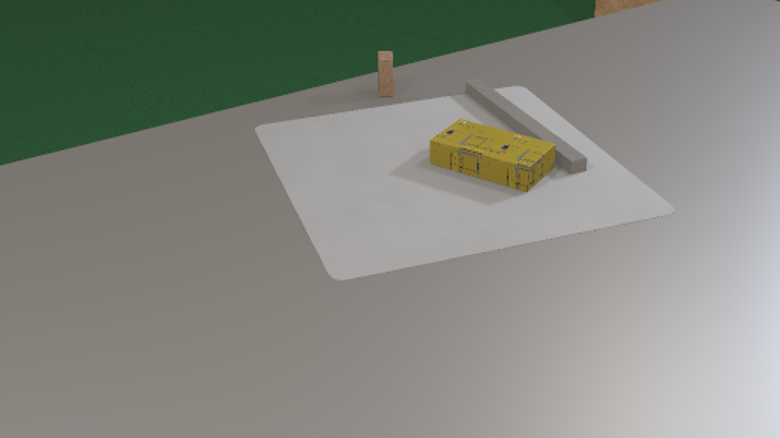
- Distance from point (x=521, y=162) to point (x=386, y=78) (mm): 264
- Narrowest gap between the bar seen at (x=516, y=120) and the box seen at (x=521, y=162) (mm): 8
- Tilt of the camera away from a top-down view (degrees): 59
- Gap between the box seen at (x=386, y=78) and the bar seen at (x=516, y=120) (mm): 88
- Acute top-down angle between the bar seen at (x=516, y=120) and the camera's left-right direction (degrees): 67
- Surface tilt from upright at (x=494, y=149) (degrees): 88
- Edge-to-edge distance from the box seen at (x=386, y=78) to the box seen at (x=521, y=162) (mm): 143
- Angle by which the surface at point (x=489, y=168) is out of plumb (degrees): 0
